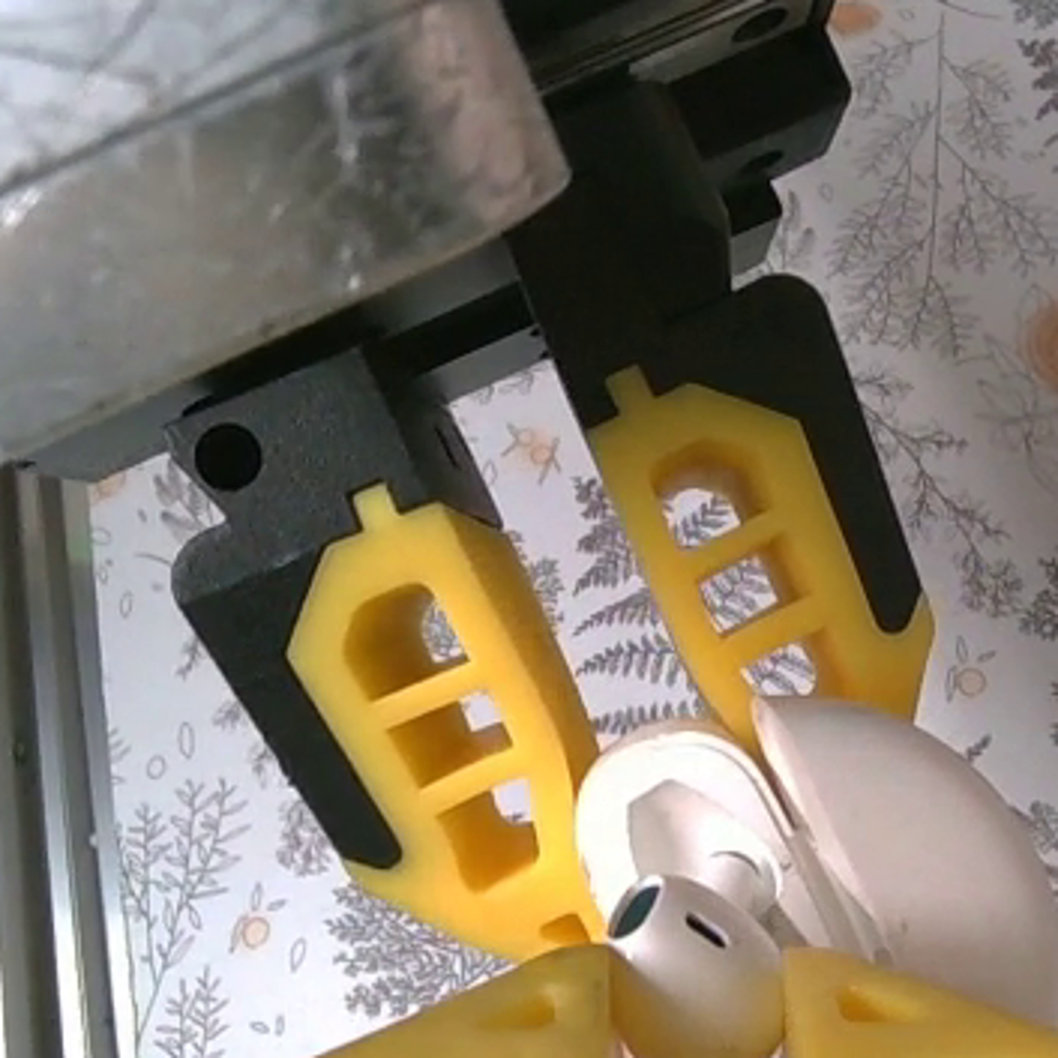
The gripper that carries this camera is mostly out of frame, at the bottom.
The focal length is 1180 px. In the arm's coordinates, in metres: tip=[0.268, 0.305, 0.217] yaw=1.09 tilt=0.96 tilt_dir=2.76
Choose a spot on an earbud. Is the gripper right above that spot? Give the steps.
Earbud: at (696, 990)
Spot straight below the gripper: (698, 1008)
Offset right in the picture ≈ 0.001 m
Offset up in the picture ≈ 0.000 m
Picture right, in the arm's axes = (cos(yaw), sin(yaw)) = (cos(1.09), sin(1.09)) = (0.462, 0.887)
Picture up, in the arm's axes = (-sin(yaw), cos(yaw)) = (-0.887, 0.462)
Move = offset right × picture right + offset up × picture up = 0.001 × (0.462, 0.887) + 0.000 × (-0.887, 0.462) = (0.000, 0.001) m
Goal = tip + move = (0.268, 0.305) + (0.000, 0.001) = (0.268, 0.306) m
Distance to move = √(0.000² + 0.001²) = 0.001 m
Lined up (within 0.02 m)? 0.001 < 0.02, so yes
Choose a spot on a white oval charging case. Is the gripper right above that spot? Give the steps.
White oval charging case: at (864, 846)
Spot straight below the gripper: (698, 1008)
Offset right in the picture ≈ 0.014 m
Offset up in the picture ≈ 0.013 m
Picture right, in the arm's axes = (cos(yaw), sin(yaw)) = (cos(1.09), sin(1.09)) = (0.462, 0.887)
Picture up, in the arm's axes = (-sin(yaw), cos(yaw)) = (-0.887, 0.462)
Move = offset right × picture right + offset up × picture up = 0.014 × (0.462, 0.887) + 0.013 × (-0.887, 0.462) = (-0.005, 0.018) m
Goal = tip + move = (0.268, 0.305) + (-0.005, 0.018) = (0.263, 0.323) m
Distance to move = √((-0.005)² + 0.018²) = 0.019 m
Lined up (within 0.02 m)? 0.019 < 0.02, so yes
